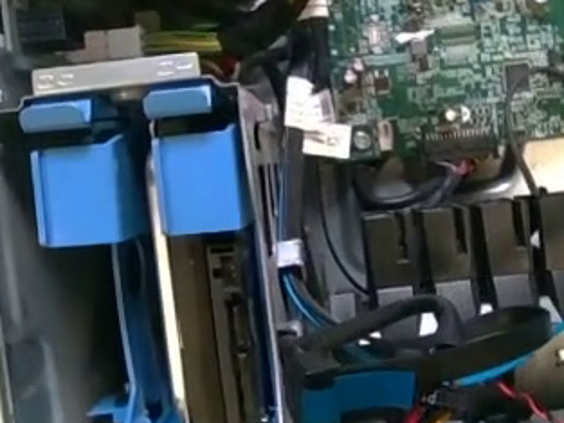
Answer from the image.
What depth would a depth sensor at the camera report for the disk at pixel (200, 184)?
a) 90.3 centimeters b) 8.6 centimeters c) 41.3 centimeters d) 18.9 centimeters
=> d) 18.9 centimeters
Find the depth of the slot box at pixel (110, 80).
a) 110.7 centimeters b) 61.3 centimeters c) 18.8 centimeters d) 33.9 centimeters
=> c) 18.8 centimeters
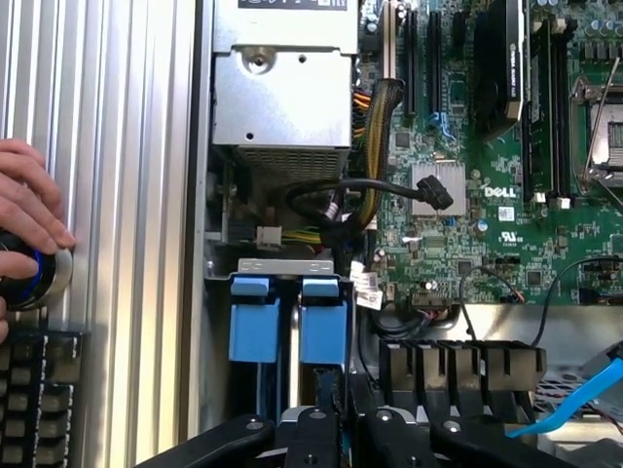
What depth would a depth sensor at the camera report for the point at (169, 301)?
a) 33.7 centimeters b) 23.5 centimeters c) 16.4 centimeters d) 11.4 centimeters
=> a) 33.7 centimeters
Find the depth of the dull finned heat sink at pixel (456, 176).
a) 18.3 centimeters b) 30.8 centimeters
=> b) 30.8 centimeters
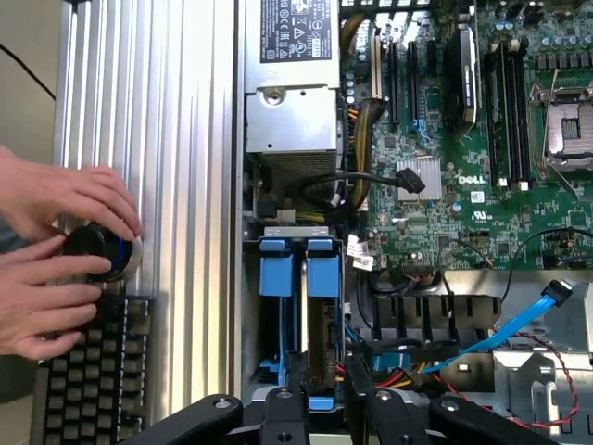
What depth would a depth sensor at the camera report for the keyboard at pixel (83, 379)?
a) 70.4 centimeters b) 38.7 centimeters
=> b) 38.7 centimeters
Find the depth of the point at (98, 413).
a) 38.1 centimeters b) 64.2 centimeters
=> a) 38.1 centimeters
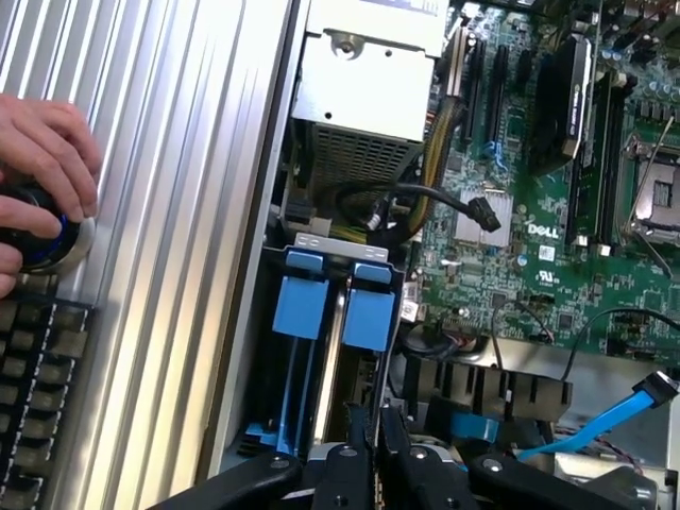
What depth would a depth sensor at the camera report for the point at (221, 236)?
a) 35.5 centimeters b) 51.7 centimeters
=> a) 35.5 centimeters
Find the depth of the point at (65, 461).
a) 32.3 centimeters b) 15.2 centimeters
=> a) 32.3 centimeters
